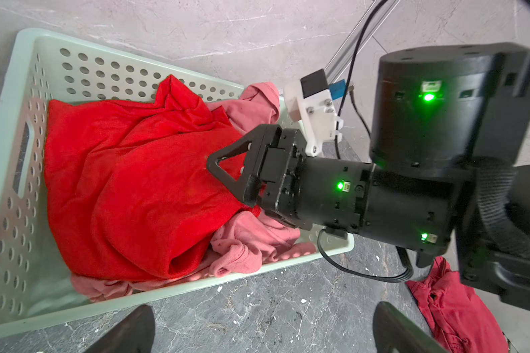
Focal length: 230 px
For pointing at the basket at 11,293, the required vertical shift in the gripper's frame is down.
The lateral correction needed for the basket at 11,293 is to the left.
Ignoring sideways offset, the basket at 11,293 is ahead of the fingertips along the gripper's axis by 0.05 m.
